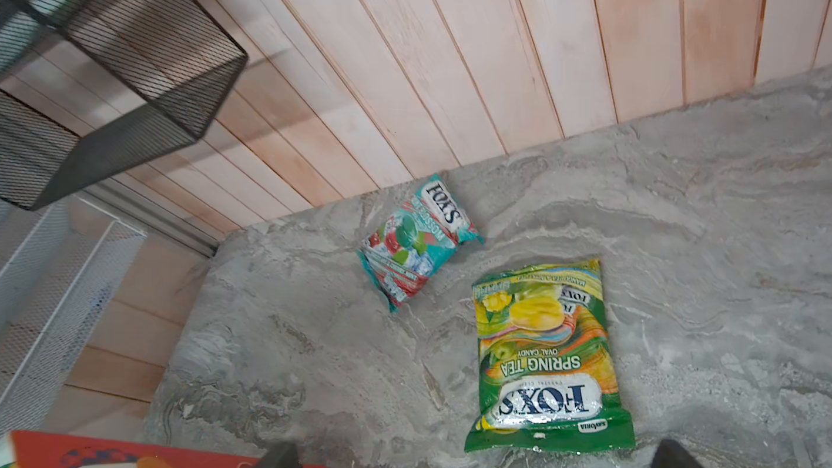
> camera frame: the location of the green pouch at (549, 383) relative to the teal snack pouch at (428, 228), as left/right, up/down, forward/back distances?
(1) right by 11.9 centimetres; down by 12.6 centimetres; back by 14.2 centimetres
(2) right by 11.9 centimetres; up by 12.6 centimetres; back by 14.2 centimetres
(3) left by 11.9 centimetres; down by 12.6 centimetres; back by 14.2 centimetres
(4) left by 11.9 centimetres; up by 12.6 centimetres; back by 14.2 centimetres
1
> Does the width of the teal snack pouch at (428, 228) fall short of 6 centimetres?
(1) Yes
(2) No
2
